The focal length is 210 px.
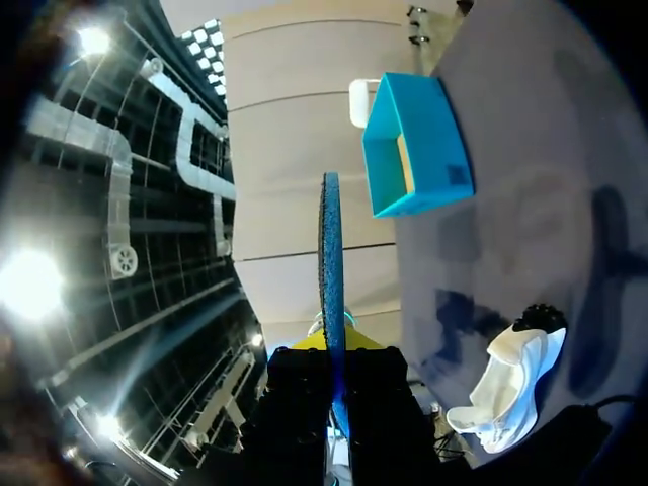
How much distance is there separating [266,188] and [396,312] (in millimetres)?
1726

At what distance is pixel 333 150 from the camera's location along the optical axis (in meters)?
1.745

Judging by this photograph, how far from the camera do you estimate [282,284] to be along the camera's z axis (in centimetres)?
179.1

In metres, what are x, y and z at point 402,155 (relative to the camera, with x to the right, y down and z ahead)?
(0.229, -0.335, 0.688)

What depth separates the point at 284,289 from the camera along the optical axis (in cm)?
182.1

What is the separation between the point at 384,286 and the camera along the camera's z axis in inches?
72.92

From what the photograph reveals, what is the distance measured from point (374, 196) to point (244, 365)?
7.016m

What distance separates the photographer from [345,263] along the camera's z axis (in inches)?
67.93

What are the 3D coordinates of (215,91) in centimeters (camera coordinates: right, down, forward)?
(-328.9, -419.9, 379.9)

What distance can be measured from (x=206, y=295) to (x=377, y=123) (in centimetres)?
566.5

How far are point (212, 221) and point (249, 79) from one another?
4771 mm

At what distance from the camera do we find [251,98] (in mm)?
1454

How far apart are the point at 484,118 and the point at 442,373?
68.2 cm

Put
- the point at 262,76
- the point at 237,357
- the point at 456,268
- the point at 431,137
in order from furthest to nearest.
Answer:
the point at 237,357 → the point at 262,76 → the point at 456,268 → the point at 431,137

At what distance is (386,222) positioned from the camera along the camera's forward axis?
1.756 metres

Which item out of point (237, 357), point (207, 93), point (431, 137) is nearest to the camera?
point (431, 137)

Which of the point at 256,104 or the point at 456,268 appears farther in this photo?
the point at 256,104

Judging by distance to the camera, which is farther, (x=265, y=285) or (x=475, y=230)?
(x=265, y=285)

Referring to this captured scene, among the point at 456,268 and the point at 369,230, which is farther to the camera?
the point at 369,230

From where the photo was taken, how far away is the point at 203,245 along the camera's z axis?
4.786 metres

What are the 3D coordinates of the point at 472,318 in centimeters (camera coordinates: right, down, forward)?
(30.5, 15.8, 39.9)

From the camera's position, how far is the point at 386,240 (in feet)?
5.620

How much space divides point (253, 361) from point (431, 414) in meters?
6.005
